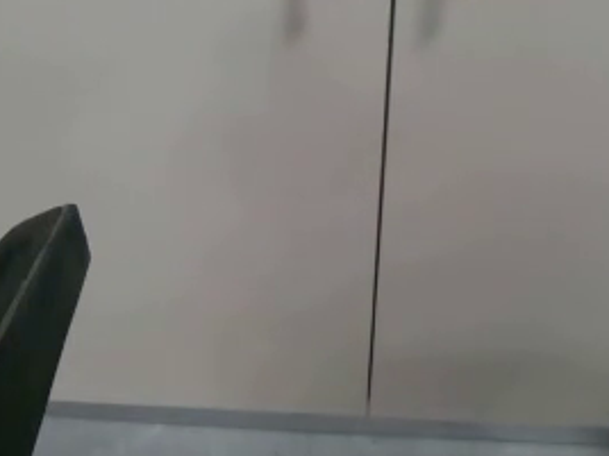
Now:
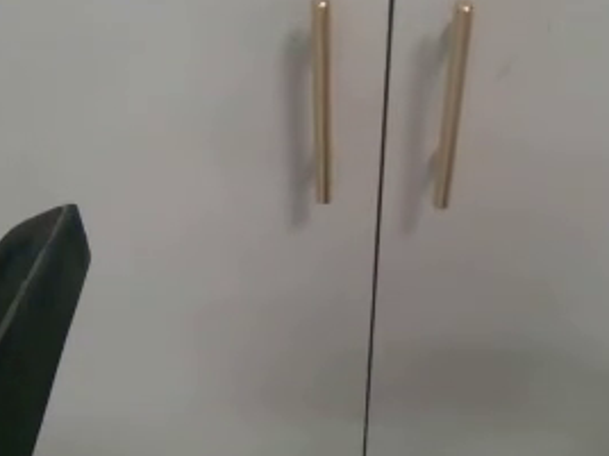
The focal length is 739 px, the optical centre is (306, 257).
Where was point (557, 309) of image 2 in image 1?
[604, 158]
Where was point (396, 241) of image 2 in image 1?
[413, 60]
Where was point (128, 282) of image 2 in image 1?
[90, 125]
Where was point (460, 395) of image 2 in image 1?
[483, 281]
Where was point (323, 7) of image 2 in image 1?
out of view
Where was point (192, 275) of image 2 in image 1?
[166, 114]
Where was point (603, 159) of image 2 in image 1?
out of view
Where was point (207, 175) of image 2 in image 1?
out of view
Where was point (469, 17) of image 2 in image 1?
out of view
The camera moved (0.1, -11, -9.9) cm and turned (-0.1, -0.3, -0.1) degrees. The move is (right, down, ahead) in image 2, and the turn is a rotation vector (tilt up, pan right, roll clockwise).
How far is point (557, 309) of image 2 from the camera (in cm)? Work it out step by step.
In image 1: (604, 158)
Lens distortion: small
With the camera's turn undone = (604, 158) rotated by (0.1, 0.3, 0.1) degrees = (609, 157)
Shift in y = 157 - 309 = -152 px
Pixels from centre = 157 - 257 = -100 px
Depth = (focal length * move down - pixels from centre * move ahead) / shift = (739 * (-11) - (-100) * (-9.9)) / (-152) = (-8129 - 990) / (-152) = -9119 / (-152) = 60.0 cm
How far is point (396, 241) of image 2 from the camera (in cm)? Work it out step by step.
In image 1: (413, 60)
Lens distortion: small
With the camera's turn undone = (413, 60) rotated by (0.1, 0.3, 0.1) degrees = (417, 59)
Shift in y = 59 - 241 = -182 px
Pixels from centre = 59 - 257 = -198 px
Depth = (focal length * move down - pixels from centre * move ahead) / shift = (739 * (-11) - (-198) * (-9.9)) / (-182) = (-8129 - 1960.2) / (-182) = -10089.2 / (-182) = 55.4 cm
